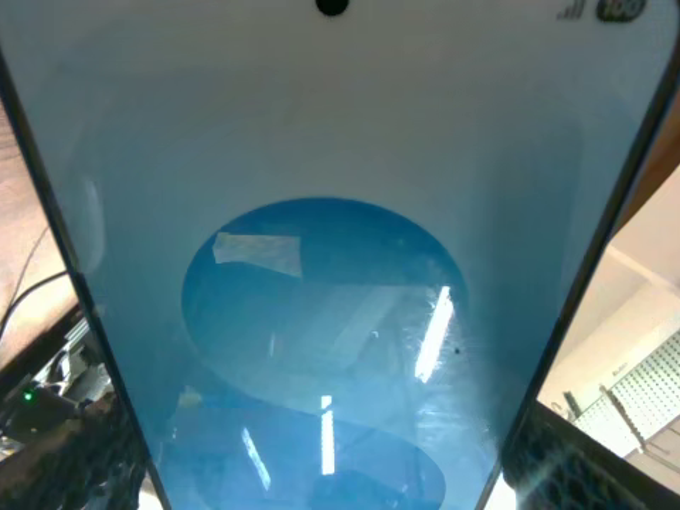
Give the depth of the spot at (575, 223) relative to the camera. 6.4 centimeters.
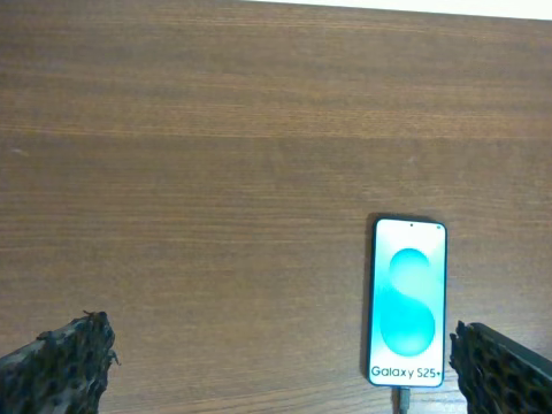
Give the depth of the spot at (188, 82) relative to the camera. 37.6 centimeters.
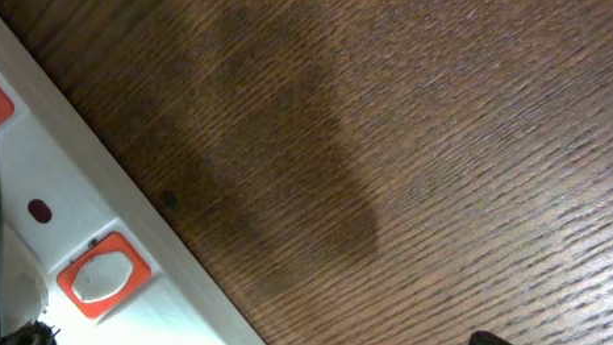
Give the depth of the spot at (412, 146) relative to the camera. 11.8 centimeters.
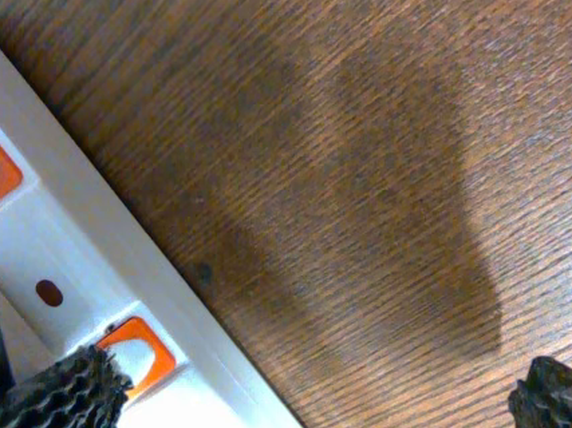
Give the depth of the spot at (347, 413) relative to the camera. 12.0 centimeters.
